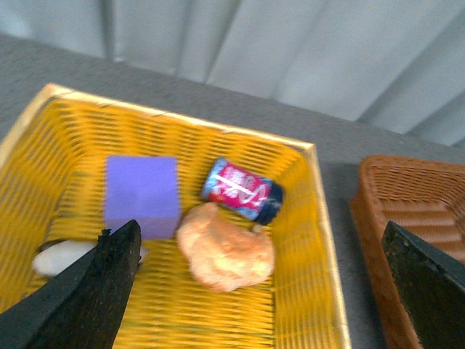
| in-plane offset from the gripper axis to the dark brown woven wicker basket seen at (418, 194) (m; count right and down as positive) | 0.260, 0.160 |
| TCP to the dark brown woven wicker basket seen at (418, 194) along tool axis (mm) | 269 |
